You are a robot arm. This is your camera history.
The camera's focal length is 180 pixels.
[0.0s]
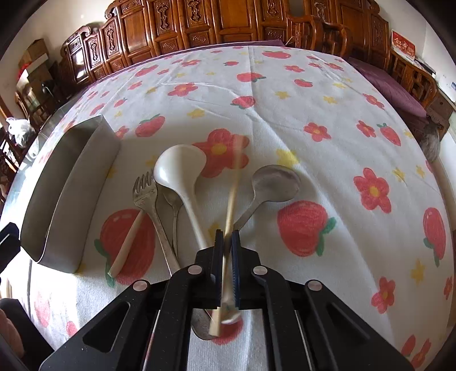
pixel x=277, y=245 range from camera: 13.1 centimetres
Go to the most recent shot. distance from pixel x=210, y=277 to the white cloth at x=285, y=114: 21.1 centimetres
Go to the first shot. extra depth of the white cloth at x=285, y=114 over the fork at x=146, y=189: 5.0 centimetres
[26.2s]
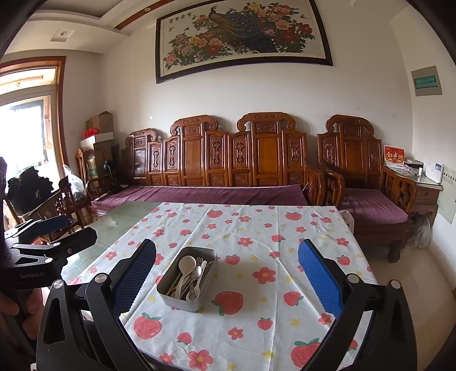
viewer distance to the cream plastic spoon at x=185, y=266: 49.0 centimetres
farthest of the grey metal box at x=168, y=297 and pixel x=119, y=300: the grey metal box at x=168, y=297
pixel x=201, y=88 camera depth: 149.2 centimetres
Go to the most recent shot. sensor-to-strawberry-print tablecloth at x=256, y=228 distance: 71.5 centimetres
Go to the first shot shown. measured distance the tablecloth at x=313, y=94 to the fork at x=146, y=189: 28.1 centimetres
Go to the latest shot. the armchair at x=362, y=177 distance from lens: 123.0 centimetres
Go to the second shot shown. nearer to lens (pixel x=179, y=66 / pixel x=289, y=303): pixel x=289, y=303
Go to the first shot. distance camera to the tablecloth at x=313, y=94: 23.1 centimetres
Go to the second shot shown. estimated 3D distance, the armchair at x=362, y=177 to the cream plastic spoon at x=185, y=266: 157.5 centimetres
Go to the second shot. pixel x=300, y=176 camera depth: 141.4 centimetres
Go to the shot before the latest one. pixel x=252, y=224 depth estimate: 14.2 centimetres
